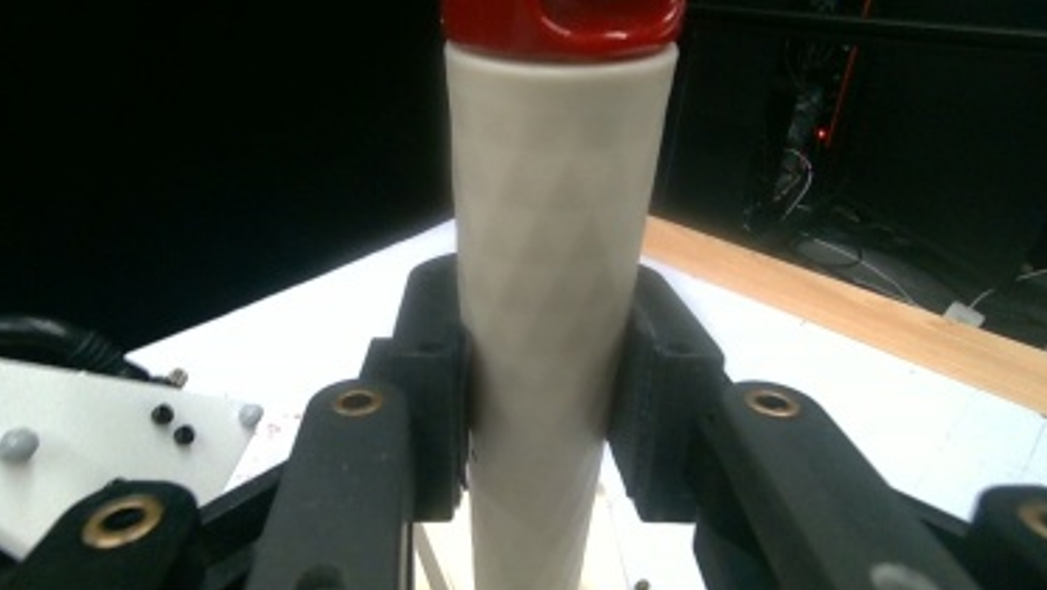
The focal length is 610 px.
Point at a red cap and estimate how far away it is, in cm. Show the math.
Position in the image: (607, 18)
Endpoints: (442, 5), (683, 5)
Apparent span = 683 - 442 = 241 px
True span ≈ 2.5 cm
Distance from the camera = focal length * true span / apparent span = 610 * 2.5 / 241 = 6.3 cm
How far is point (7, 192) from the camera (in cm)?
77.8
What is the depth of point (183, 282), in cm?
100.3
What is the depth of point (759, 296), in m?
0.439
